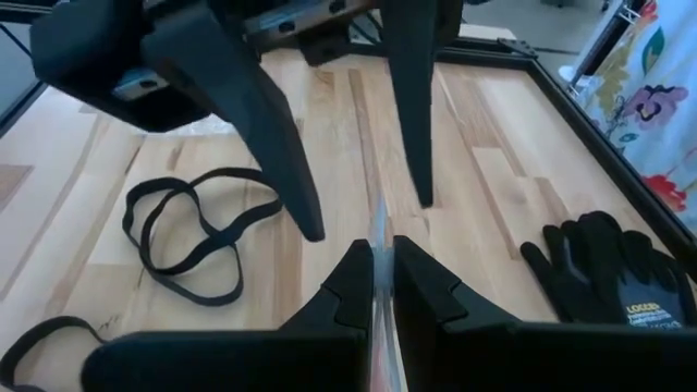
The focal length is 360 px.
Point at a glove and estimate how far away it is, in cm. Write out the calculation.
Pixel: (613, 282)
Opposite edges: (528, 263), (684, 273)
Apparent span = sqrt((684 - 528)^2 + (273 - 263)^2) = 156 px
Actual span: about 14.2 cm
Distance from the camera = focal length * actual span / apparent span = 360 * 14.2 / 156 = 32.8 cm
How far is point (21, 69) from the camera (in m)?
0.46
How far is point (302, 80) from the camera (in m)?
0.52
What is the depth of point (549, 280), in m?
0.33
